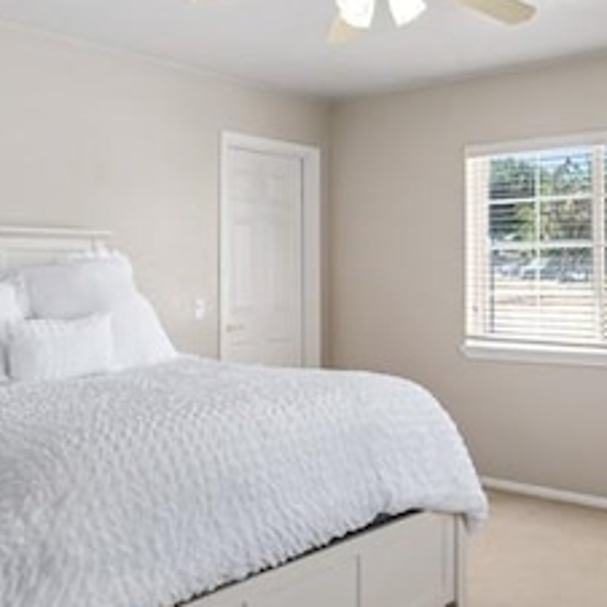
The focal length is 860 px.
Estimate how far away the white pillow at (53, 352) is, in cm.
309.6
